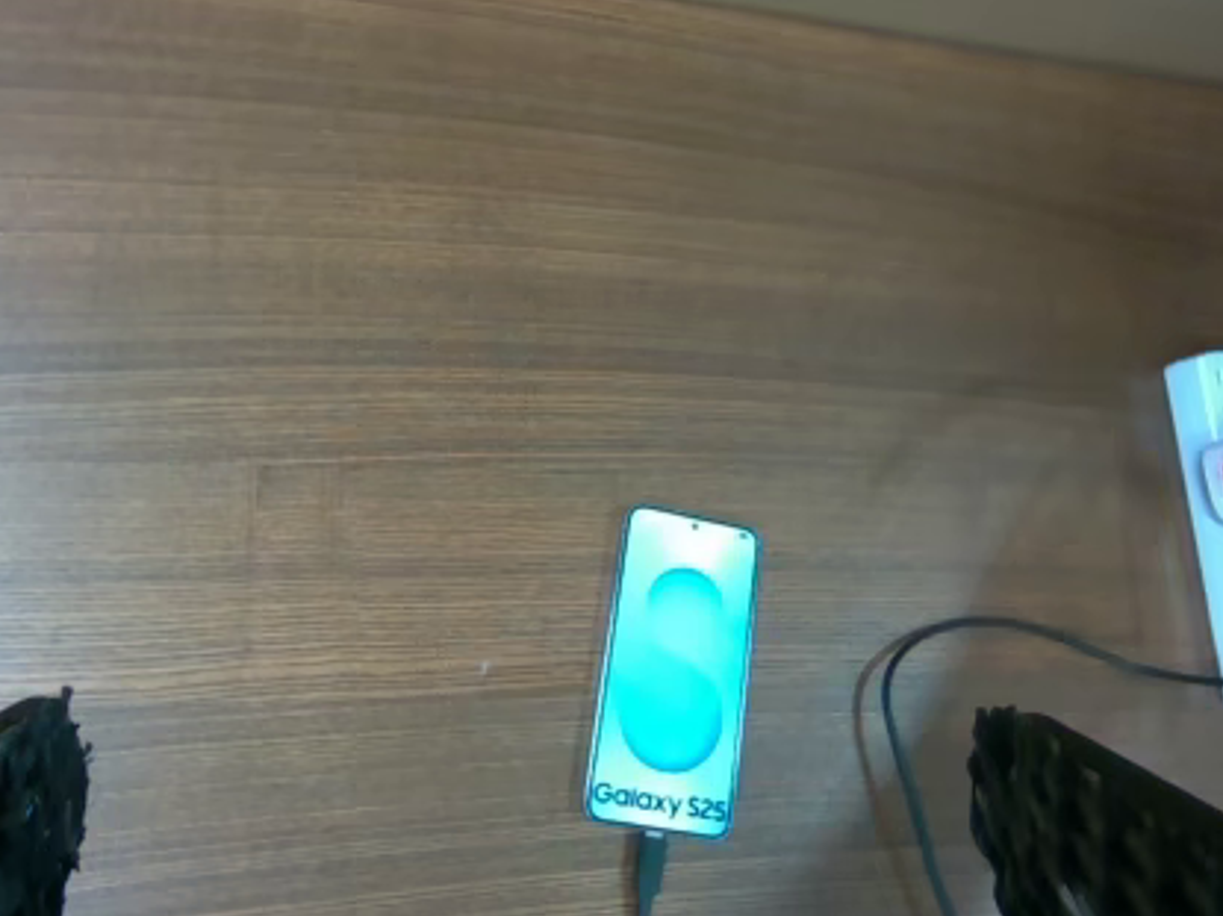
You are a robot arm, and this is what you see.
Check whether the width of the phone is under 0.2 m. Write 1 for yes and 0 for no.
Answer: 1
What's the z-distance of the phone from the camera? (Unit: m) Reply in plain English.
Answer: Estimated at 0.448 m.
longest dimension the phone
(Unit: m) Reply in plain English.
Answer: 0.145 m, roughly.
